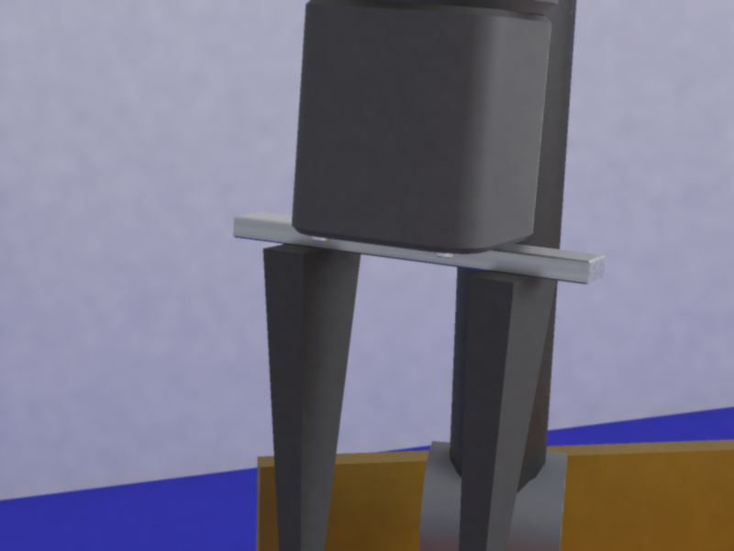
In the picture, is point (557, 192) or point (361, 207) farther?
point (557, 192)

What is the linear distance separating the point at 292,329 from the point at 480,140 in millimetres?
75

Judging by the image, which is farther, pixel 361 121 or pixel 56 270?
pixel 56 270

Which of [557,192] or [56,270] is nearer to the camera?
[557,192]

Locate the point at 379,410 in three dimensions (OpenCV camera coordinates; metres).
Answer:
(0.030, 0.321, 3.599)

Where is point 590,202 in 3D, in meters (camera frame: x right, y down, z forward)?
(0.545, -0.178, 3.680)

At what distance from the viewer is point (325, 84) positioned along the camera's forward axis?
14.82 inches

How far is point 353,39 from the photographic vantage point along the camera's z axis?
1.220 ft

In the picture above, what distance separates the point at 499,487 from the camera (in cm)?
39.4

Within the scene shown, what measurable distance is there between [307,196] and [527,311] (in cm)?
6.4

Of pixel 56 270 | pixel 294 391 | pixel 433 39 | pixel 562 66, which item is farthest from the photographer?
pixel 56 270

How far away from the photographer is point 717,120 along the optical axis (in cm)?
376.4

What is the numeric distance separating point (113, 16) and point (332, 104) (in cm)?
282.5

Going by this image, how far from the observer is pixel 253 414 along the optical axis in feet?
11.391

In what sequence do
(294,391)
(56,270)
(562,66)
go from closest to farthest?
(294,391) → (562,66) → (56,270)

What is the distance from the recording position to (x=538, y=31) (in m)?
0.390

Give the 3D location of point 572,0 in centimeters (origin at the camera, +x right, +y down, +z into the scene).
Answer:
(11.3, -15.1, 83.0)

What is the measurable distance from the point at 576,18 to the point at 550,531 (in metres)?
2.745

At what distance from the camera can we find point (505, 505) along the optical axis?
0.403 meters

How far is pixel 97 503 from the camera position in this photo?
3.285 meters

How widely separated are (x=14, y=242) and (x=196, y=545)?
73.6cm

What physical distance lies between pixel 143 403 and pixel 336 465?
7.594 feet

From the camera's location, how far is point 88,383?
329.5 centimetres
